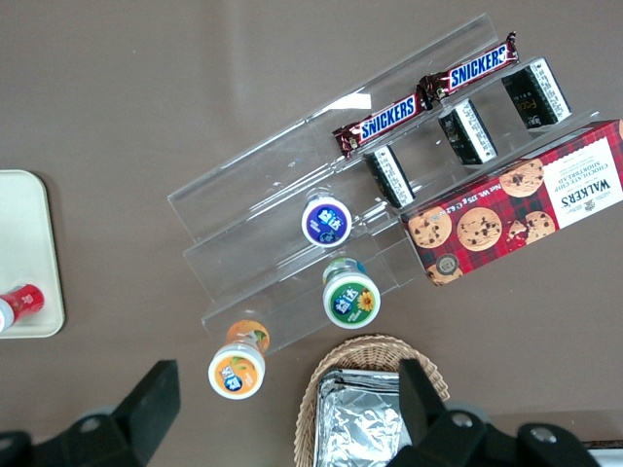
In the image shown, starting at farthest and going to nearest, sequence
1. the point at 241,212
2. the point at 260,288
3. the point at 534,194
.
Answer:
the point at 241,212, the point at 260,288, the point at 534,194

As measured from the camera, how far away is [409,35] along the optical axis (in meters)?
0.527

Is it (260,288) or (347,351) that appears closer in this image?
(260,288)

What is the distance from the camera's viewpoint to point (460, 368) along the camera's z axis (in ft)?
2.039

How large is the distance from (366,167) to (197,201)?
0.250m

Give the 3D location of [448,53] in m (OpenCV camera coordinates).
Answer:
(0.178, -0.242, 0.527)

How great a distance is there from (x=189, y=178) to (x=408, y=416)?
0.499 meters

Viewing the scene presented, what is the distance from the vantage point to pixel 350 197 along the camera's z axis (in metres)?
0.566

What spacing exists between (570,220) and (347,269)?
228 millimetres

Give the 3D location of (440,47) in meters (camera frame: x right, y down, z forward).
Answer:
(0.167, -0.250, 0.528)

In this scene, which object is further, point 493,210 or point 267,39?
point 267,39

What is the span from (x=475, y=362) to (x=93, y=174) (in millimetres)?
645

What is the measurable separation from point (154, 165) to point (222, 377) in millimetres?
325

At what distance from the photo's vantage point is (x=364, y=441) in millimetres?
565

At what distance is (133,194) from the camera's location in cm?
56.2

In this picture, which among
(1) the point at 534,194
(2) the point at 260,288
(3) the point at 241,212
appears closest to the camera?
(1) the point at 534,194

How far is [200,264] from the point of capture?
1.896 feet

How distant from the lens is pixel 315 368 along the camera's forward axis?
613 mm

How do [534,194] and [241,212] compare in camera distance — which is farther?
[241,212]

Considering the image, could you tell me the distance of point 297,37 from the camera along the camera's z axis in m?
0.529

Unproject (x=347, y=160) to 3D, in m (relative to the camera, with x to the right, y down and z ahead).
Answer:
(0.036, -0.087, 0.477)

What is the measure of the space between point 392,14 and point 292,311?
423 millimetres

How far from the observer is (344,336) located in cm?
60.6
